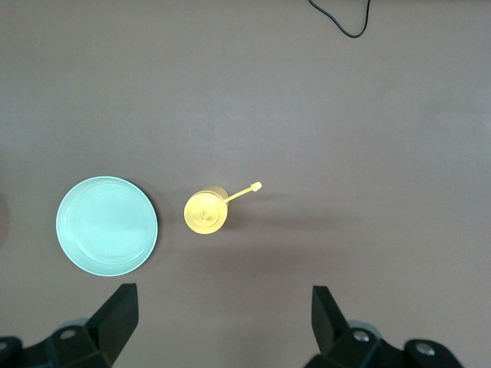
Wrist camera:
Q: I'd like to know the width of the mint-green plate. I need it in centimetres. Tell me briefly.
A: It's about 19.8 cm across.
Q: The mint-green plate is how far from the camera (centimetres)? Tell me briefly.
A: Estimated at 59.3 cm.
